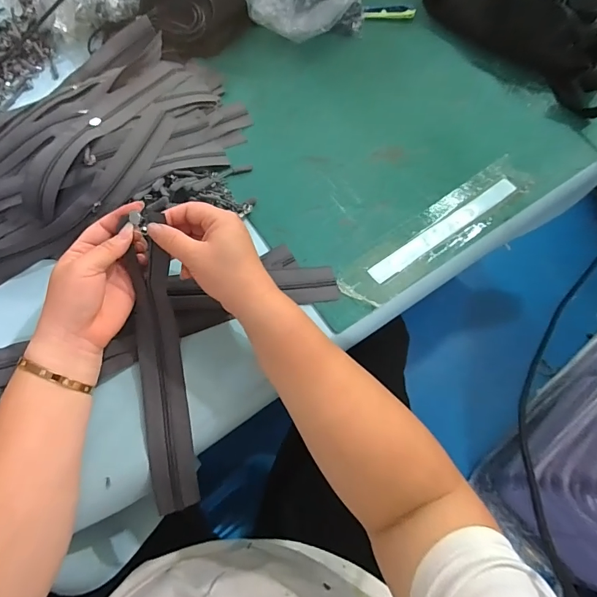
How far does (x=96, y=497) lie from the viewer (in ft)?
1.097

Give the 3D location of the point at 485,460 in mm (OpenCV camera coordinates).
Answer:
(430, 370, 1062)

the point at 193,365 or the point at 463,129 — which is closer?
the point at 193,365

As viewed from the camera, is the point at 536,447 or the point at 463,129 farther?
the point at 536,447

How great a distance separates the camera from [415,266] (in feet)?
1.448

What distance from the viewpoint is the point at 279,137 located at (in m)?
0.497

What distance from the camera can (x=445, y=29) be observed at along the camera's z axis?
1.903 ft

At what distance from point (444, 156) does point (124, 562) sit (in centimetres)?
59.8

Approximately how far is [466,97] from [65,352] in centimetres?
56.5

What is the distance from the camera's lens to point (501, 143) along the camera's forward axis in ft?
1.672

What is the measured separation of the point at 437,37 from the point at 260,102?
28.5cm

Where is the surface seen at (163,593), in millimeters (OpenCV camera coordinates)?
(-128, 268, 390)

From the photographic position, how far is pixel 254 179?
1.520ft

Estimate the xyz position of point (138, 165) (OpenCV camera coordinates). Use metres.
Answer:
(-0.177, -0.148, 0.407)

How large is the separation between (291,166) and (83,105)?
0.830 ft

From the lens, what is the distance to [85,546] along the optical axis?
16.72 inches

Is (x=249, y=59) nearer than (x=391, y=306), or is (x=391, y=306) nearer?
(x=391, y=306)

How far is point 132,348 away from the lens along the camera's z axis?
37.3 centimetres

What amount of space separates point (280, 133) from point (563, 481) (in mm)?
849

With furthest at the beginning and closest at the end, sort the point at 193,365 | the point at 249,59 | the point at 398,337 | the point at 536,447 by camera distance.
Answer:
the point at 536,447, the point at 398,337, the point at 249,59, the point at 193,365

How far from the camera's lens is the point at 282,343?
33.0 cm

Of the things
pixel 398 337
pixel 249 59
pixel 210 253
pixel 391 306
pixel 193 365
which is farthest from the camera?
pixel 398 337

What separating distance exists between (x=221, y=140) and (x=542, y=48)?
44.5 centimetres
